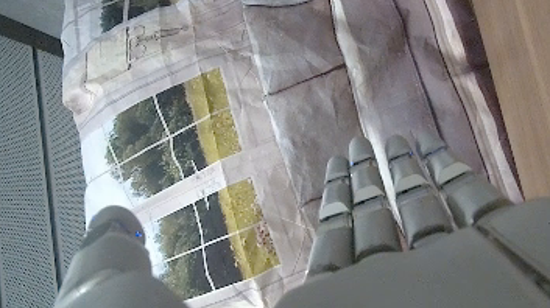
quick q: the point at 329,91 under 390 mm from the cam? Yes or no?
no
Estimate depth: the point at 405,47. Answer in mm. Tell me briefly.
Around 581 mm.
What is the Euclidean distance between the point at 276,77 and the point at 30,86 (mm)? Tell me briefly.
About 1337 mm.
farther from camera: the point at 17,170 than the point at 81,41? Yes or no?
yes
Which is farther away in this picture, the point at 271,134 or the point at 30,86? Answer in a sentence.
It's the point at 30,86.
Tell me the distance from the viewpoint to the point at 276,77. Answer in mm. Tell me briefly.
616 mm from the camera.
